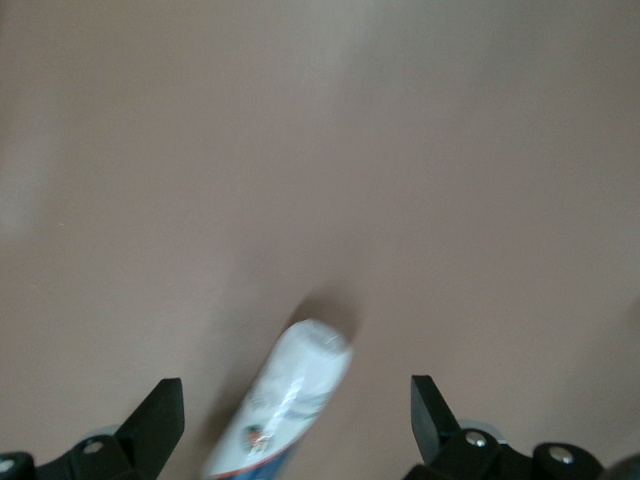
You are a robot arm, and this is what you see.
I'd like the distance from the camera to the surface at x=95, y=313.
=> 439 mm
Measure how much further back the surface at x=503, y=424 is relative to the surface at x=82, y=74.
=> 104 mm
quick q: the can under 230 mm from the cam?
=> Nope
